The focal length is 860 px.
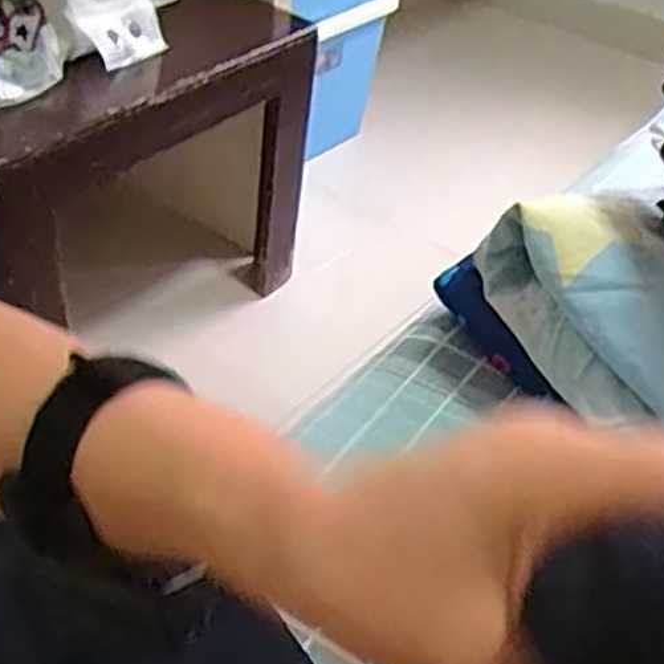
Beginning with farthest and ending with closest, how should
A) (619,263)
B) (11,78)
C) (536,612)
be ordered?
(11,78) → (619,263) → (536,612)

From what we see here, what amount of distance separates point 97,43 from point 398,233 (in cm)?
88.8

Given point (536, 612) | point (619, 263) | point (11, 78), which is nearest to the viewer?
point (536, 612)

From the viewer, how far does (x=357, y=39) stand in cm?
167.2

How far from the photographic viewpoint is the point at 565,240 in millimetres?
587

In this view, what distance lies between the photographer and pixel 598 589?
0.203 m

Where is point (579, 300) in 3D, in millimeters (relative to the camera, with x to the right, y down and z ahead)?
(161, -20, 580)

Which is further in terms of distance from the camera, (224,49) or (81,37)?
(224,49)

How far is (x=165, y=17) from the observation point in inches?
49.80

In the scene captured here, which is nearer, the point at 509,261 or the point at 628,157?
the point at 509,261

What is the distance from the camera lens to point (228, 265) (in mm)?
1455

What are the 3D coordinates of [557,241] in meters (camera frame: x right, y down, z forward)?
(0.147, -0.058, 0.584)

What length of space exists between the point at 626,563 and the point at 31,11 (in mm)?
1024

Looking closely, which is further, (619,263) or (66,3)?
(66,3)

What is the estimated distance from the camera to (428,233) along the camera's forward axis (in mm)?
1943

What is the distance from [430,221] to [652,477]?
1795 mm

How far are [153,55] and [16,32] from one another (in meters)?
0.179

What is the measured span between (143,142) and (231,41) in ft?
0.951

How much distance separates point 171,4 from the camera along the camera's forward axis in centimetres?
126.5

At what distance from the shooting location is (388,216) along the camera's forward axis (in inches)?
70.91

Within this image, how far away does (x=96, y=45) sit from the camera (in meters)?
1.052

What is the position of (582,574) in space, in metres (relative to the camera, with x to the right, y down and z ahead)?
(0.059, 0.057, 0.203)

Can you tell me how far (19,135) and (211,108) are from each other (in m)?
0.246
